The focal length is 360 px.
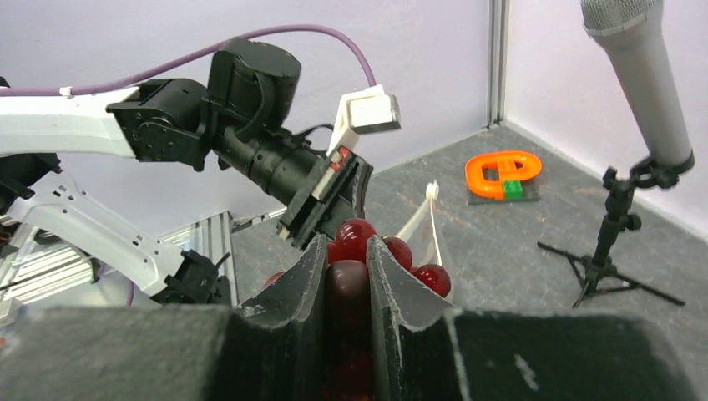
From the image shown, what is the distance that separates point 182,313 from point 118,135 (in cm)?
36.3

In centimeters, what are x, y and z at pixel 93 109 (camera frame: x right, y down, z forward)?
(-23.3, -8.3, 32.2)

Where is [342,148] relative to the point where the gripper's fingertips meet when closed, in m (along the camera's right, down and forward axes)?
(-0.006, -0.062, 0.155)

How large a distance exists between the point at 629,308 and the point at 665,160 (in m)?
0.233

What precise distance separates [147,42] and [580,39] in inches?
30.08

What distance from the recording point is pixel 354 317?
4.40 inches

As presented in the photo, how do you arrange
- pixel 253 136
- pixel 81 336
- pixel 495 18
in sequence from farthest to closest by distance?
pixel 495 18
pixel 253 136
pixel 81 336

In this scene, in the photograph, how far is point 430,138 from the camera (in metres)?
0.932

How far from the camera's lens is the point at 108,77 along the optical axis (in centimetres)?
63.0

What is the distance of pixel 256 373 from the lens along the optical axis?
4.3 centimetres

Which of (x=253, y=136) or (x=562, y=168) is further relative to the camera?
(x=562, y=168)

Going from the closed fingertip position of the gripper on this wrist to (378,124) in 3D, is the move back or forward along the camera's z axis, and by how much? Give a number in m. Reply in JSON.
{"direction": "forward", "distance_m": 0.152}

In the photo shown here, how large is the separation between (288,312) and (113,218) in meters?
0.494

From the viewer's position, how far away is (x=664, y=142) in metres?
0.341

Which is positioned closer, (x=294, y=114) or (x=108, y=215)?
(x=108, y=215)

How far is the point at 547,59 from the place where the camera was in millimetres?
727

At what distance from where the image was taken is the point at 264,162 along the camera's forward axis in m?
0.326

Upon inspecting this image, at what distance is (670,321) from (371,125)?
0.477 metres

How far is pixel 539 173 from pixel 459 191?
16.4 centimetres

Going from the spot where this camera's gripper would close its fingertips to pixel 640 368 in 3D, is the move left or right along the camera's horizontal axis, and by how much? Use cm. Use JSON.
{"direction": "right", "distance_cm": 2.6}

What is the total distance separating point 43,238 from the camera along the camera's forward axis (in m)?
0.921

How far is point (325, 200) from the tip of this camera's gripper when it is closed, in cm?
16.3

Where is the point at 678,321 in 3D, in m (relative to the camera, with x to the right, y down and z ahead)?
(0.418, 0.153, 0.458)

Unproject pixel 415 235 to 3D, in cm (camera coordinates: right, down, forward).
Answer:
(6.1, 3.2, 34.9)

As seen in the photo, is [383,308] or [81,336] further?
[383,308]

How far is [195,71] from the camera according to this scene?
66.9 cm

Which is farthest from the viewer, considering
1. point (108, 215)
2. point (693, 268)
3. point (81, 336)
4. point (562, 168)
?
point (562, 168)
